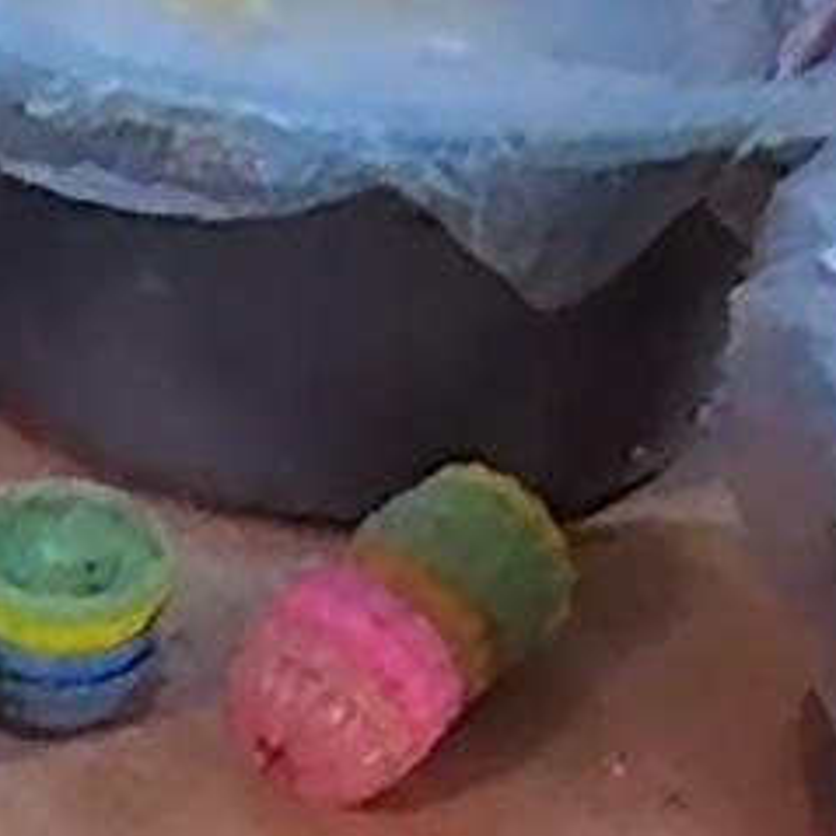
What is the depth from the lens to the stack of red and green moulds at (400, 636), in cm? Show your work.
Edges: (260, 770), (542, 501)
Actual span parallel to the image plane ≈ 11.6 cm
Span in the image = √((542 − 260)² + (770 − 501)²) = 390 px
Focal length ≈ 2130 px
Distance = focal length × actual span ÷ span in the image = 2130 × 11.6 ÷ 390 = 63.4 cm
